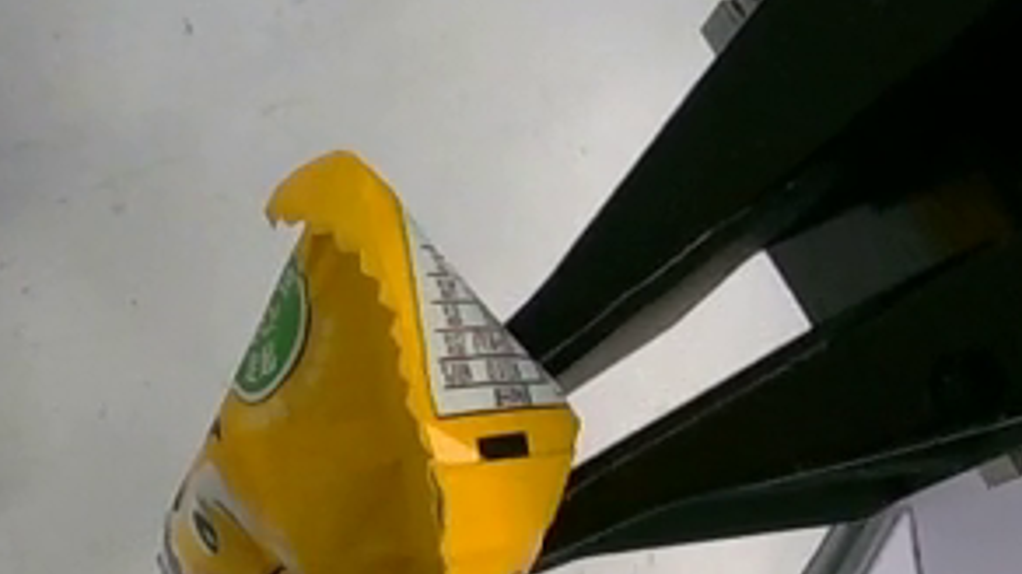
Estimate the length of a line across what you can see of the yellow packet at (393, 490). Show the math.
True span ≈ 3.3 cm
Endpoints: (206, 440), (544, 531)
Span in pixels = √((544 - 206)² + (531 - 440)²) = 350 px
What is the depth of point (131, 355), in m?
0.300
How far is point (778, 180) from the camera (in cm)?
14.4
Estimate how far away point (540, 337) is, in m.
0.159
